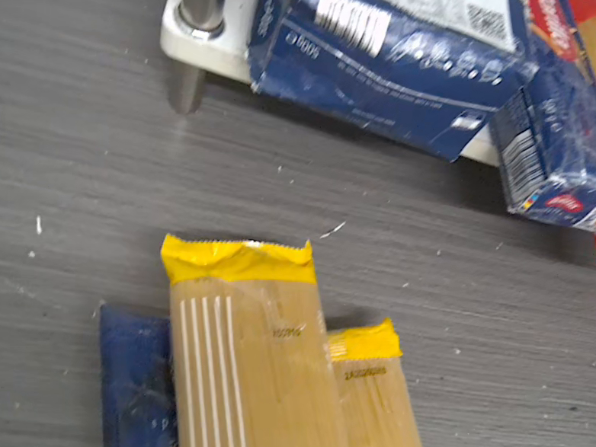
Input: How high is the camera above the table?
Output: 27.8 cm.
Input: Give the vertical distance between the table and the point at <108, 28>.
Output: 0.0 cm.
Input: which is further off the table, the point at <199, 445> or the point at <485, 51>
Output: The point at <485, 51>.
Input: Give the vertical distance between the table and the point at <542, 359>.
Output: 0.0 cm.
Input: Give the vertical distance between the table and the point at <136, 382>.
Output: 2.8 cm.
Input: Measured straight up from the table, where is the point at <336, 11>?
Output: 12.9 cm.
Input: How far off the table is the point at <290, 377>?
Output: 4.2 cm.
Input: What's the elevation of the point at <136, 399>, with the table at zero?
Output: 2.8 cm.
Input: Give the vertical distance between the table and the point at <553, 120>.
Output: 10.4 cm.
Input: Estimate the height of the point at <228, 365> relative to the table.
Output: 4.6 cm.
